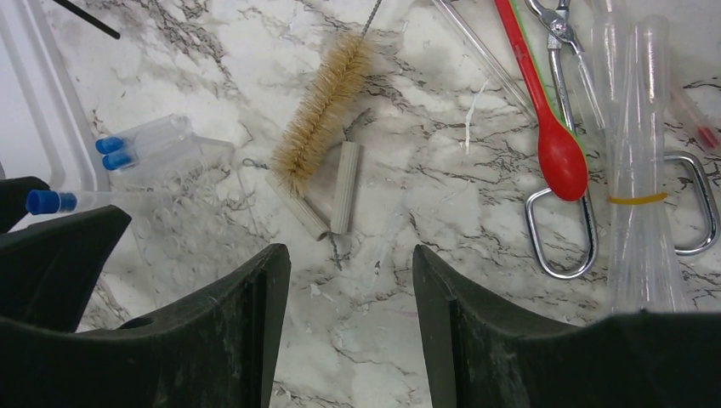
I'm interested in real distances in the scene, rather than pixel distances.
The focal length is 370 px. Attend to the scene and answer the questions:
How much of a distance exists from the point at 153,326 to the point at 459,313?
0.062 metres

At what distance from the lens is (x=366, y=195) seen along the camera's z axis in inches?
8.71

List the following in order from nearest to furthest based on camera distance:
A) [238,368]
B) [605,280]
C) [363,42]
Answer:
1. [238,368]
2. [605,280]
3. [363,42]

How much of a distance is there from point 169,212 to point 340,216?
144 millimetres

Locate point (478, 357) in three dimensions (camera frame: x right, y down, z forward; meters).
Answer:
(0.020, 0.026, 0.063)

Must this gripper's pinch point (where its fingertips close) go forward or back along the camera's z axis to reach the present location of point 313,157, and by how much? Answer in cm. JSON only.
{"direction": "forward", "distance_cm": 5.6}

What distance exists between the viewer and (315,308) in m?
0.237

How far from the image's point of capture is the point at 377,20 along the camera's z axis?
0.214m

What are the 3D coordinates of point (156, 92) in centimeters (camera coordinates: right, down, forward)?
(-15.5, -8.6, 27.5)

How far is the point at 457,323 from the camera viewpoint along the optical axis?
7.7 cm

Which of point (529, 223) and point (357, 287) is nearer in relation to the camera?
point (529, 223)

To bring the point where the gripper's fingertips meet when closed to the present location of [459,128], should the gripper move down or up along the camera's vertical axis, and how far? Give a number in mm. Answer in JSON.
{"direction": "up", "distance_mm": 61}

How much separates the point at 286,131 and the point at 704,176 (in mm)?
217

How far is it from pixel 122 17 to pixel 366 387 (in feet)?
1.069

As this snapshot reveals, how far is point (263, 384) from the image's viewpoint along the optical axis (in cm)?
11.1

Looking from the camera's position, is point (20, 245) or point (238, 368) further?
point (20, 245)

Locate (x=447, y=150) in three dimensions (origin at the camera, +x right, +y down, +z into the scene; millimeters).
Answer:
(47, -31, 204)

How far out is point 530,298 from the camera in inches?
7.57

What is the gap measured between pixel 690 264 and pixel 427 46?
16.8 centimetres

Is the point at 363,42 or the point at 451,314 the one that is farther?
the point at 363,42

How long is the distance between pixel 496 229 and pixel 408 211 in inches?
1.93

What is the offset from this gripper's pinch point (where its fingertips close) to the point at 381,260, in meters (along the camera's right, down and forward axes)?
(0.016, 0.013, 0.071)

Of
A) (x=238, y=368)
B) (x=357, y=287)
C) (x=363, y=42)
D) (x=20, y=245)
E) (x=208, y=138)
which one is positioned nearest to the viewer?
(x=238, y=368)

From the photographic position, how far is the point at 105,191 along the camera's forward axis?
29.4cm

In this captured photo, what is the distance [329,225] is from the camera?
230 millimetres

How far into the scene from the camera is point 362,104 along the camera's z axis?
0.219m

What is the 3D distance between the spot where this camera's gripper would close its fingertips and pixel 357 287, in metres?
0.083
